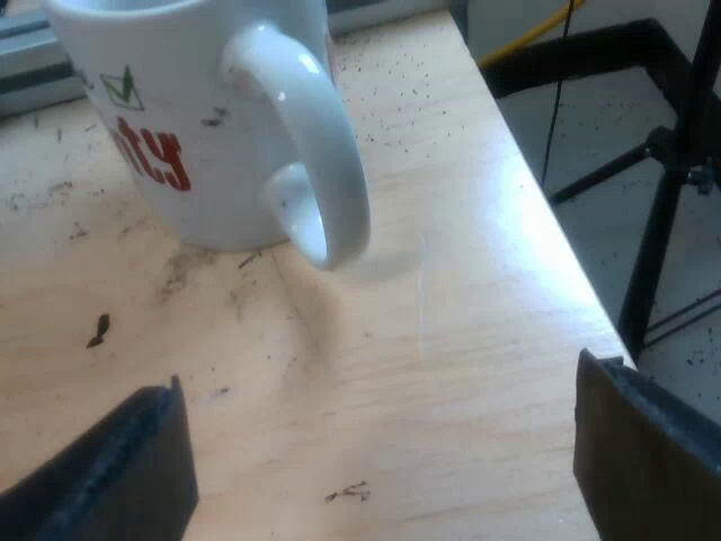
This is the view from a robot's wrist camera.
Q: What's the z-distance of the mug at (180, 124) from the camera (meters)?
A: It's about 0.203 m away.
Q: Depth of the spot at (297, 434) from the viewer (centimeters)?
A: Maybe 20.7 cm.
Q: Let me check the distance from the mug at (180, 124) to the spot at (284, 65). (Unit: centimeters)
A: ~4.4 cm
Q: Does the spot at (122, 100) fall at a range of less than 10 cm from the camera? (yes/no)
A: No
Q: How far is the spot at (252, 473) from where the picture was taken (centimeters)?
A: It's about 20.1 cm away.
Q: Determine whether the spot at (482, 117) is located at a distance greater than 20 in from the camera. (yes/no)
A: No
